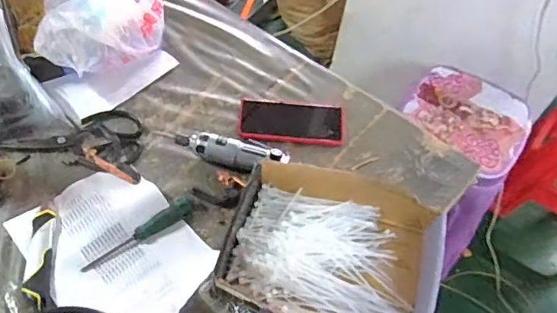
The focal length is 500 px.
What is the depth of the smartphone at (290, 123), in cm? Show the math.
Edges: (238, 118), (344, 127)
Physical span across the view ≈ 17.2 cm
Apparent span = sqrt((344 - 238)^2 + (127 - 118)^2) = 106 px
Distance = focal length * physical span / apparent span = 500 * 17.2 / 106 = 81.1 cm
